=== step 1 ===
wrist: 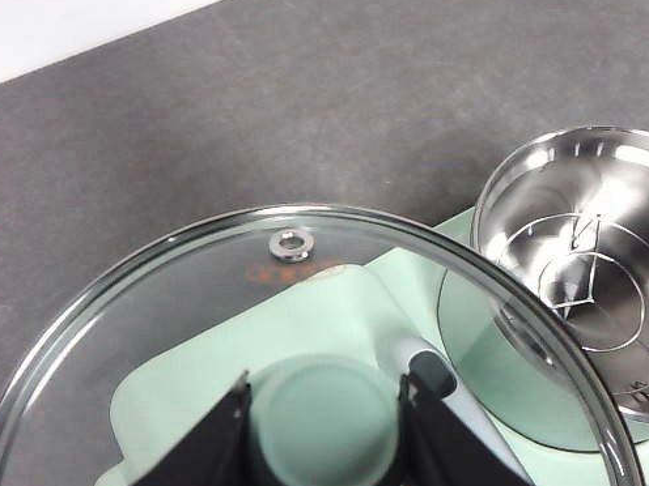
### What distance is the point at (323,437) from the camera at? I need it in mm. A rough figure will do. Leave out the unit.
103

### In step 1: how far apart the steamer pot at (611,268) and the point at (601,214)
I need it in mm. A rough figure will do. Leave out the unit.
34

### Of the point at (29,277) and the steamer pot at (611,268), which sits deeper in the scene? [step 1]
point at (29,277)

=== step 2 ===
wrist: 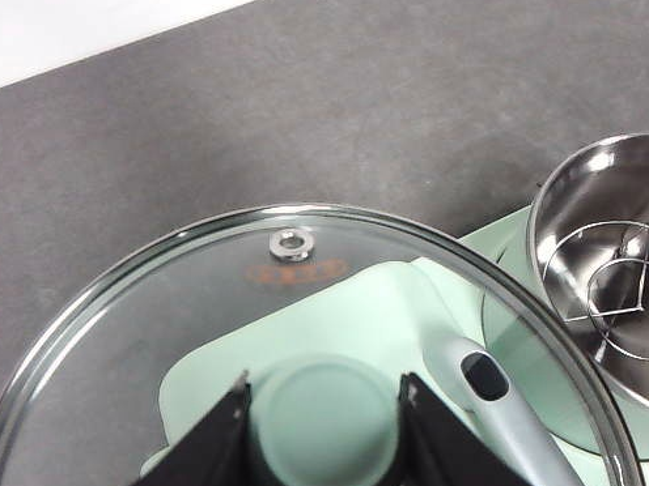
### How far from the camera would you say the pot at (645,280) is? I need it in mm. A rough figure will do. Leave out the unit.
361

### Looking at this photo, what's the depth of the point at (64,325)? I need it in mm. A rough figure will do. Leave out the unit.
157

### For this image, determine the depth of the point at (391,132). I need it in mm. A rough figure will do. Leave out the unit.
491

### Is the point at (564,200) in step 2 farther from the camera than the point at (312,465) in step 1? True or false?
true

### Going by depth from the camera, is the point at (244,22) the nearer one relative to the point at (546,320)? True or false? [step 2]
false

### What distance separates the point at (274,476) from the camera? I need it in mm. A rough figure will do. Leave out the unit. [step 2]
100

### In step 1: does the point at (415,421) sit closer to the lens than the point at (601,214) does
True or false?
true

